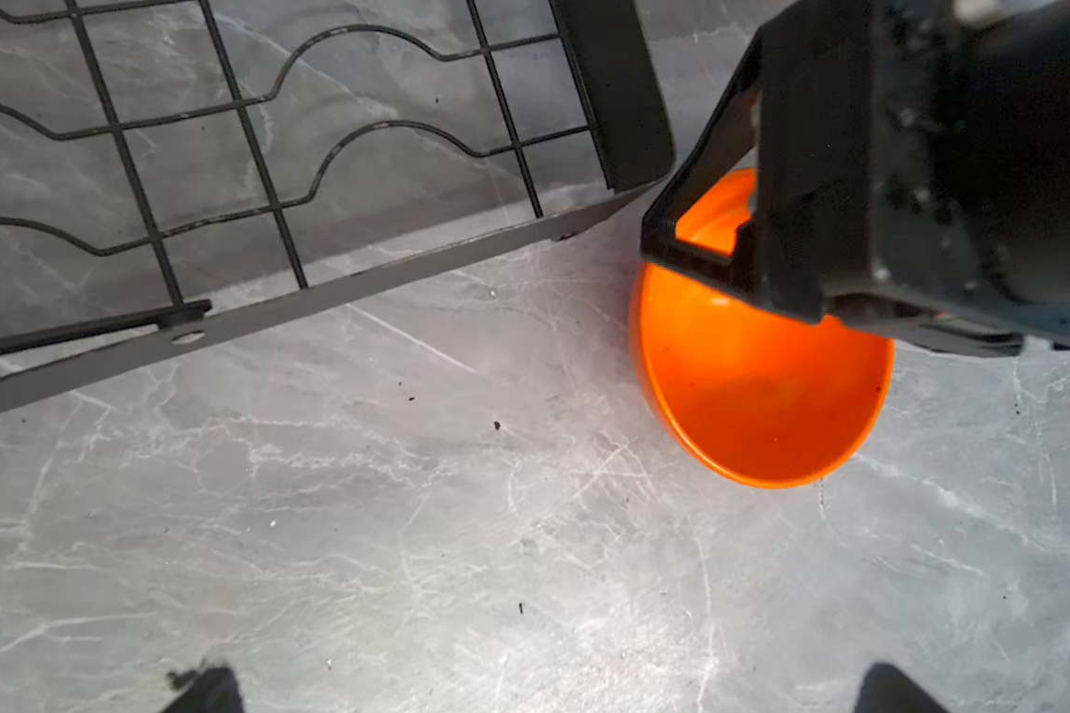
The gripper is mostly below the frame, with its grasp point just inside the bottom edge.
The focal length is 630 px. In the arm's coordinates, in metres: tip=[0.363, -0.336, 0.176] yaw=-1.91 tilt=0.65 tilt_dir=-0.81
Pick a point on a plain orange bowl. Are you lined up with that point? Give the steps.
Plain orange bowl: pixel (767, 390)
Where the gripper would land if lowered vertically: (411, 528)
Offset right in the image ≈ 0.147 m
Offset up in the image ≈ 0.050 m
Image right, in the arm's axes = (cos(yaw), sin(yaw)) = (cos(-1.91), sin(-1.91)) = (-0.333, -0.943)
Image up, in the arm's axes = (-sin(yaw), cos(yaw)) = (0.943, -0.333)
Move = offset right · image right + offset up · image up = 0.147 · (-0.333, -0.943) + 0.050 · (0.943, -0.333) = (-0.002, -0.155) m
Target = tip + move = (0.363, -0.336) + (-0.002, -0.155) = (0.361, -0.491) m
Length of the move = √((-0.002)² + (-0.155)²) = 0.155 m
Lined up (within 0.02 m)? 0.155 ≥ 0.02, so no
